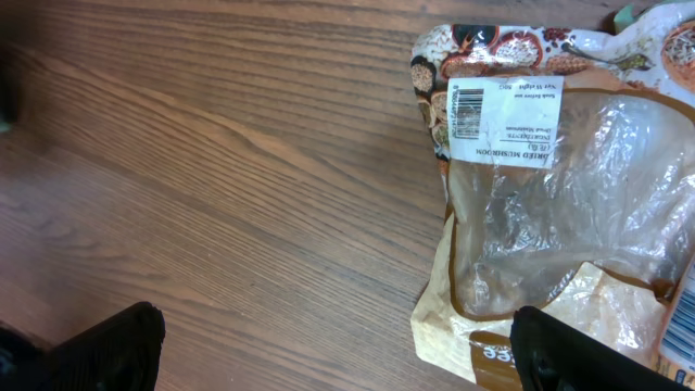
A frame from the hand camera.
Depth ordering question: point (558, 162) in front of point (182, 98) relative to the camera? Write 1 for yes and 0 for no. 1
Check whether the distance from the camera to point (373, 307) is below 60 cm. Write 1 for yes and 0 for no. 1
camera to point (432, 45) longer than camera to point (49, 174)? Write 1 for yes and 0 for no. 0
